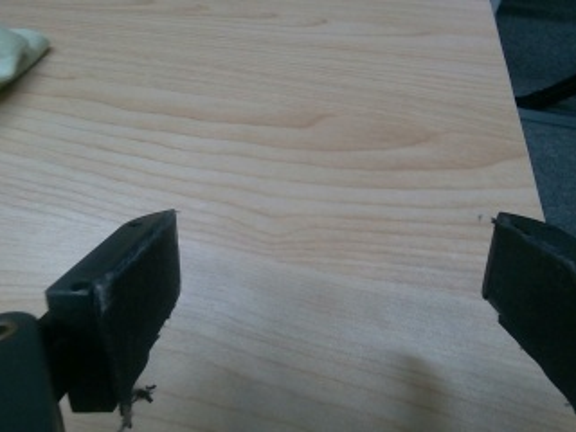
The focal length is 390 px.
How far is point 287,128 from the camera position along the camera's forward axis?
0.18m

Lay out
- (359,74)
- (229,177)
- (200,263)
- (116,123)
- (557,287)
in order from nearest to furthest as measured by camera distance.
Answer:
(557,287) → (200,263) → (229,177) → (116,123) → (359,74)

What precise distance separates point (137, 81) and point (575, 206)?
1109 millimetres

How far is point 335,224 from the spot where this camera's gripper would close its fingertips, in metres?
0.04

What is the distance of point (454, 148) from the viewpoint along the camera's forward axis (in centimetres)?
17.8

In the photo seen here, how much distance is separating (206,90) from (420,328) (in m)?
0.15

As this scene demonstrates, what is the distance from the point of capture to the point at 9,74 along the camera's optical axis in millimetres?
193

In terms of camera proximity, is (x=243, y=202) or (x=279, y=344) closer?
(x=279, y=344)

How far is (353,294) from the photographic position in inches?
5.16

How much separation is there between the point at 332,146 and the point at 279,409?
111 mm

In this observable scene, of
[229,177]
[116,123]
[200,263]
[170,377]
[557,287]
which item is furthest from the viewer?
[116,123]

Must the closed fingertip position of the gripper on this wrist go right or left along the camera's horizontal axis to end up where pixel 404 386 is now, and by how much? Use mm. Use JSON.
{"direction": "right", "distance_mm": 23}

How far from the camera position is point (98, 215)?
150 mm

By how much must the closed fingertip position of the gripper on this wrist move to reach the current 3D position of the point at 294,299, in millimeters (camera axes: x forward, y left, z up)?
(17, 8, -21)

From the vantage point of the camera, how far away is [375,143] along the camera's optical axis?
0.18 m

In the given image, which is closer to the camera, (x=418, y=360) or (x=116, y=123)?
(x=418, y=360)

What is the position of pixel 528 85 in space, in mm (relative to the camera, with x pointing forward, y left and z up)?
(1269, -791, 430)

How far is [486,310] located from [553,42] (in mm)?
1762

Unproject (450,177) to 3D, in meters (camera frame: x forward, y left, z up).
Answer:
(0.166, -0.070, 0.017)

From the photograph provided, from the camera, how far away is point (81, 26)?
242 mm

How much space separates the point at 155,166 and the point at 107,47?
108mm

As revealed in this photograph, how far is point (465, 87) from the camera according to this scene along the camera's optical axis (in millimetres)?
209

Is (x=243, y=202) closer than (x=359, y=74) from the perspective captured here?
Yes

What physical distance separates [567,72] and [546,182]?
0.58 metres

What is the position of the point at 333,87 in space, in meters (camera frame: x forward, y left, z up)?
(0.205, -0.024, 0.068)

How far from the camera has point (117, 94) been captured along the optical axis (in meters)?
0.20

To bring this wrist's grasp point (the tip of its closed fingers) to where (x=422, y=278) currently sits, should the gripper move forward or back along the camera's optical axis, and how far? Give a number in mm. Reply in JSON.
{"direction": "forward", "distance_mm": 23}
